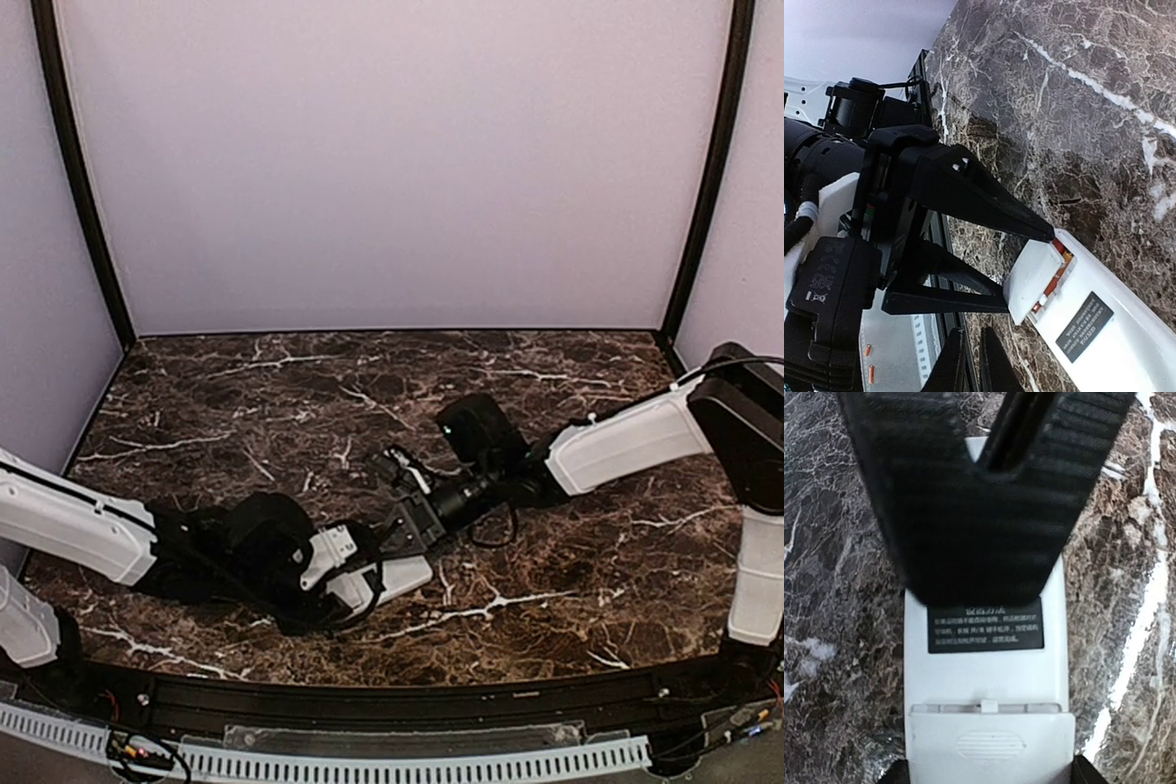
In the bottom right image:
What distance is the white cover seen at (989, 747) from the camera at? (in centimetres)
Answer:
Close to 8.5 centimetres.
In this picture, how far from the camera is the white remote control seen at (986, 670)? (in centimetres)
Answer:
The camera is 10.0 centimetres from the white remote control seen at (986, 670).
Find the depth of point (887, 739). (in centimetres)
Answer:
11.2 centimetres or so.
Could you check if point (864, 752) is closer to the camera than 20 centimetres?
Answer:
yes
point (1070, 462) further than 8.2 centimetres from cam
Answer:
no
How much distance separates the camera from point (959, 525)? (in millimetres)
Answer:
It's roughly 33 millimetres from the lens.
